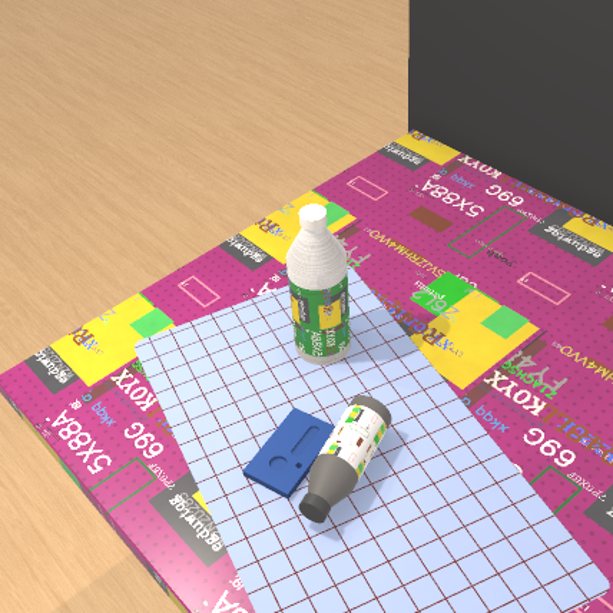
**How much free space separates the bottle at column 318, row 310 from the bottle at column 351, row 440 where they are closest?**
8.7 cm.

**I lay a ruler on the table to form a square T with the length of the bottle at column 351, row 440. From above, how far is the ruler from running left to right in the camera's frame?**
31 degrees.

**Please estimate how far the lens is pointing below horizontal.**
44 degrees.

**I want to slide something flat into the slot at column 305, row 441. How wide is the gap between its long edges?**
1.2 cm.

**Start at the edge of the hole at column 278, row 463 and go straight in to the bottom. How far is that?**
0.5 cm.

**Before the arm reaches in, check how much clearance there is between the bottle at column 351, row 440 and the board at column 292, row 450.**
0.8 cm.

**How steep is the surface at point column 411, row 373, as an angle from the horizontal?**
0 degrees.

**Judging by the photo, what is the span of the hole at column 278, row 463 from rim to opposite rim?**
2.0 cm.

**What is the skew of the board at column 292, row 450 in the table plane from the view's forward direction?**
36 degrees.

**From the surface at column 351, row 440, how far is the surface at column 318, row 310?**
16.1 cm.

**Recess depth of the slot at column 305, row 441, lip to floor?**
0.3 cm.

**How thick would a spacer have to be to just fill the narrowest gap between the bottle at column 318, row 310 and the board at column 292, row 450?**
7.7 cm.

